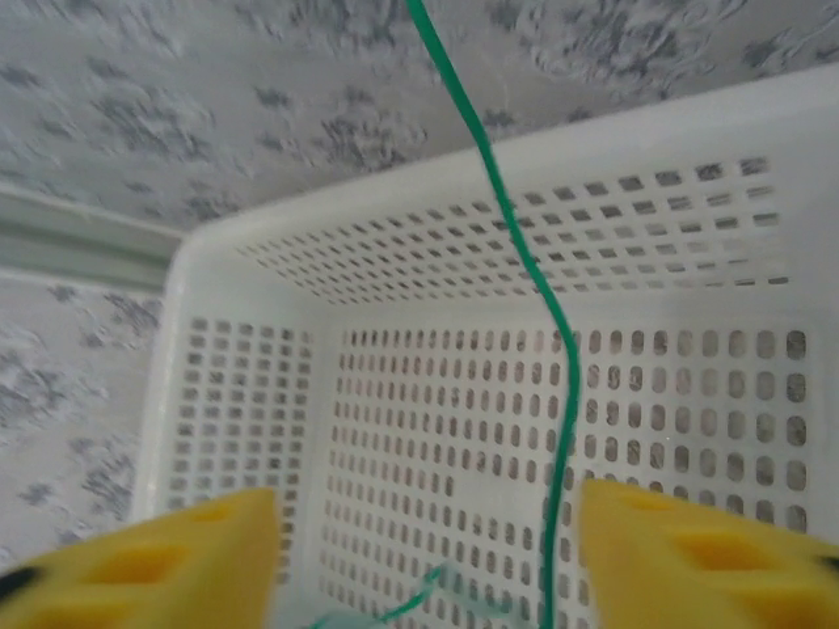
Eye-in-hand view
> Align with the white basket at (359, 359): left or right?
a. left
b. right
a
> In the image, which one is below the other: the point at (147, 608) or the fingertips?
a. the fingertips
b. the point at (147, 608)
b
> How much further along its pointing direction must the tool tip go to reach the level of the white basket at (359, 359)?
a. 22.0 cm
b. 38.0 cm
a
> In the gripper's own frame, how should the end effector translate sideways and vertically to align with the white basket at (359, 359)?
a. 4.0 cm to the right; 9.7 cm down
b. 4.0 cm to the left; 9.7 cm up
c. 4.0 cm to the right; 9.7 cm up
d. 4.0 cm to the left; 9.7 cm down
d
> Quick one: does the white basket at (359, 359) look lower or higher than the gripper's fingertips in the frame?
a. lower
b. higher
b
